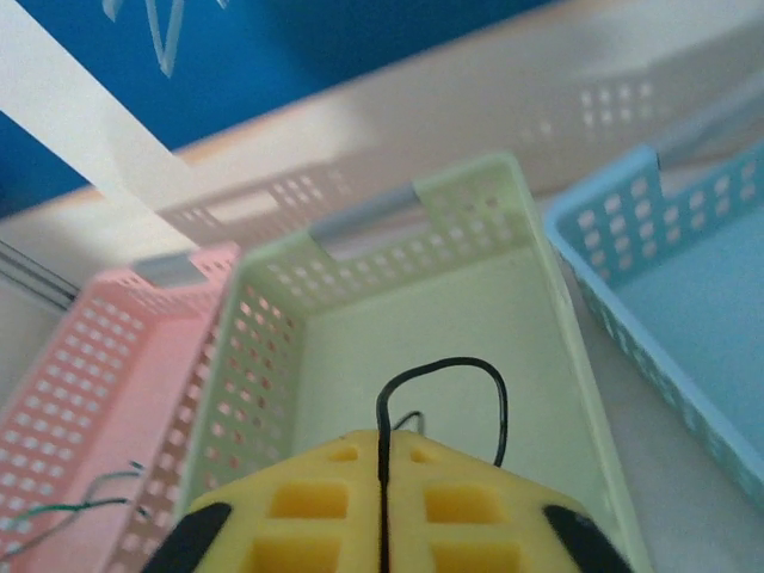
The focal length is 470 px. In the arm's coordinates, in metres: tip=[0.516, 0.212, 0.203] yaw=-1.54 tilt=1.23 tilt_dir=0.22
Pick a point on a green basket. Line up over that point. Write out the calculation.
Green basket: at (257, 382)
Where the gripper would land: below the image
Gap right in the image ~ -0.162 m
Gap up in the image ~ 0.121 m
Image right, in the arm's axes = (cos(yaw), sin(yaw)) = (cos(-1.54), sin(-1.54)) = (0.031, -1.000)
Image up, in the arm's axes = (-sin(yaw), cos(yaw)) = (1.000, 0.031)
Move = gap right * image right + gap up * image up = -0.162 * (0.031, -1.000) + 0.121 * (1.000, 0.031) = (0.116, 0.166) m
New position = tip + move = (0.516, 0.212) + (0.116, 0.166) = (0.632, 0.378) m
Length of the move = sqrt(0.116**2 + 0.166**2) = 0.203 m
Already lined up (within 0.02 m)? 0.203 >= 0.02, so no
